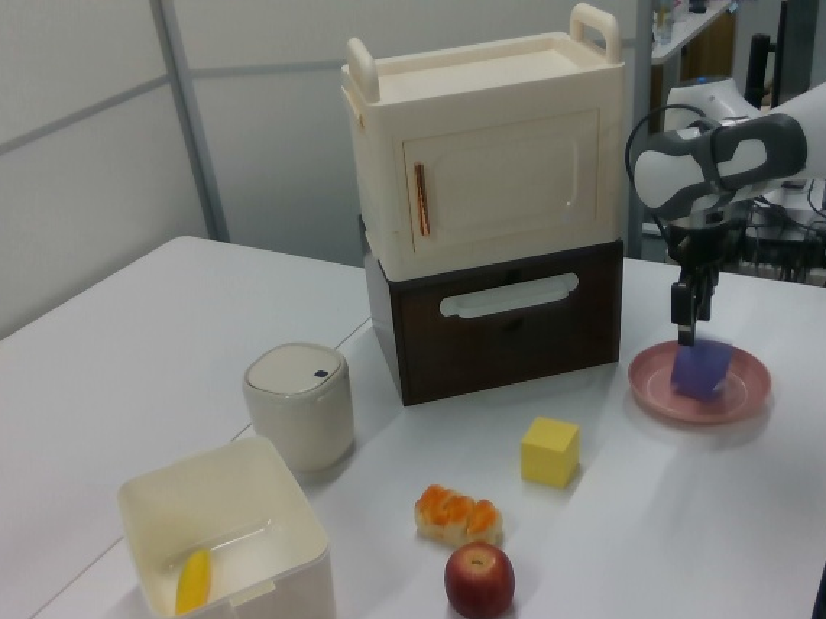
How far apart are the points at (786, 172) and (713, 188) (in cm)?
9.3
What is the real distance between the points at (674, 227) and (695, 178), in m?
0.227
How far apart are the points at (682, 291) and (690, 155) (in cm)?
25.4
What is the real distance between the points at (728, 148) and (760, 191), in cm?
16.0
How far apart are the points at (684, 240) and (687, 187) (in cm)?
20.1
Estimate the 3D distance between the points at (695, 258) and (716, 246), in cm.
3.1
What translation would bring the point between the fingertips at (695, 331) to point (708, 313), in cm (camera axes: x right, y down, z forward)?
2.4, -2.7, 1.7
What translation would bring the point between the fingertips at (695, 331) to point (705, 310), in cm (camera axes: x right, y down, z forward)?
2.0, -3.1, 1.7
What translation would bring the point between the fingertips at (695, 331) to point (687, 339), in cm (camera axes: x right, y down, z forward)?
-2.3, 1.1, -4.4
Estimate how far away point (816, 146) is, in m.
0.820
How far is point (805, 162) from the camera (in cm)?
83.2
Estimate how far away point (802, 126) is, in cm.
82.3
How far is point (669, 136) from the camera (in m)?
1.000
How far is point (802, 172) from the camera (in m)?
0.843
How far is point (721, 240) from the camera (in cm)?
115.4
